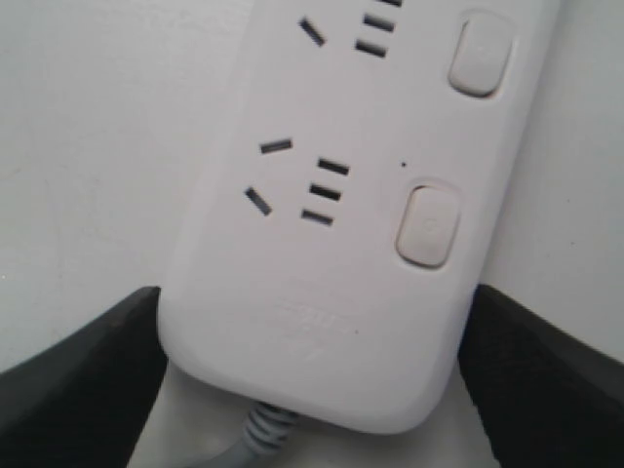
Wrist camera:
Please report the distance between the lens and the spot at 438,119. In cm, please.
11 centimeters
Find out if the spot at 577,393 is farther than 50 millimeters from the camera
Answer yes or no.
Yes
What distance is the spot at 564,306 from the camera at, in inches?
6 inches
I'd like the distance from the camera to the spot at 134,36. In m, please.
0.14 meters
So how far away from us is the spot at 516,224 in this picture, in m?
0.14 meters
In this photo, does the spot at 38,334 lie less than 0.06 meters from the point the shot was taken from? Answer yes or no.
No
